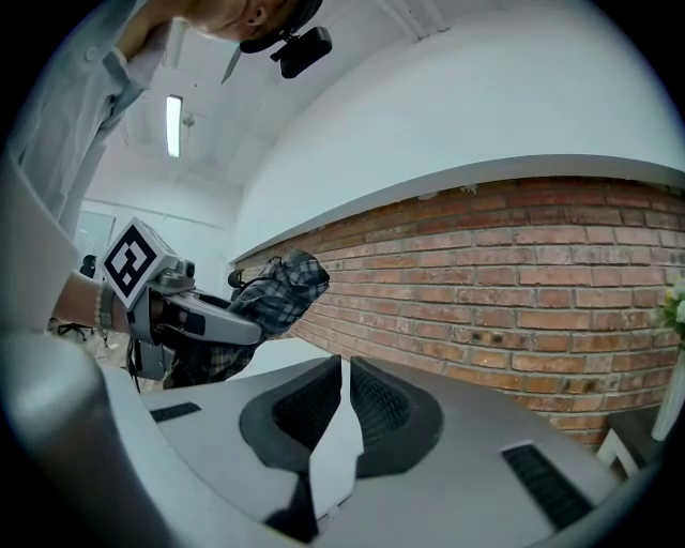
Q: Which of point (202,214) or the umbrella at pixel (282,286) is the shorter distance from the camera?
A: When point (202,214) and the umbrella at pixel (282,286) are compared by distance to the camera, the closer is the umbrella at pixel (282,286).
Q: So how far away from us is point (380,244) in this picture?
A: The z-distance from the camera to point (380,244) is 698 mm.
Q: Quick one: depth of point (454,370)?
A: The depth of point (454,370) is 411 mm.
Q: Please tell me whether point (470,215) or point (371,316) is farther from the camera.
A: Of point (470,215) and point (371,316), the more distant from the viewpoint is point (371,316).
Q: Find the real distance, not the image one, between point (454,370) and the umbrella at pixel (282,286).
A: distance from point (454,370) to the umbrella at pixel (282,286) is roughly 568 mm
